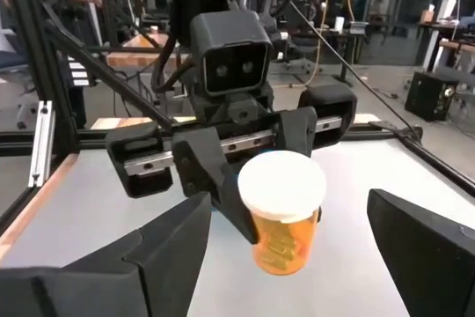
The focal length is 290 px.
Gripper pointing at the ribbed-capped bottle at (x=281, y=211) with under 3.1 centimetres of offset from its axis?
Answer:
yep
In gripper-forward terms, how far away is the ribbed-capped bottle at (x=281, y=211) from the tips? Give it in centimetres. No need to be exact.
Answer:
around 2 centimetres
